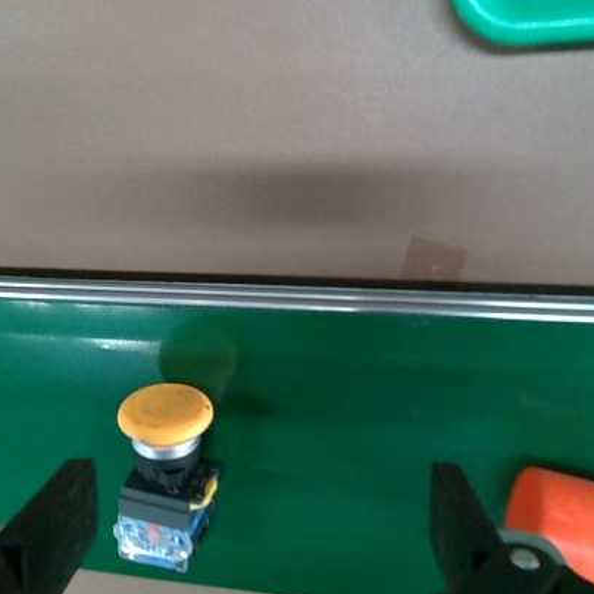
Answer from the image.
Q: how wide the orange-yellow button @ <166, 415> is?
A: 3.9 cm
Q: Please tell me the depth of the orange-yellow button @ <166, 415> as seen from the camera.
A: 24.1 cm
